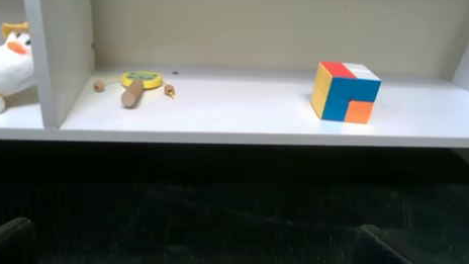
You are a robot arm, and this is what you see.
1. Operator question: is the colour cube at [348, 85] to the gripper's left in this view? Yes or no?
no
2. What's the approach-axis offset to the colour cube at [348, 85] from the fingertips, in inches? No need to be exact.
roughly 9 in
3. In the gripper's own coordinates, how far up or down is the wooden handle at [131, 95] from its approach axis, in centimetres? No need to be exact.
down 7 cm
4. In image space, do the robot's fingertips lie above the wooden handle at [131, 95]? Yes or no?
no
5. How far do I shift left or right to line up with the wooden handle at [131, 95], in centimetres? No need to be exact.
left 7 cm
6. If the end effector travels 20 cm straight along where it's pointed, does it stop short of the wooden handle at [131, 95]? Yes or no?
yes
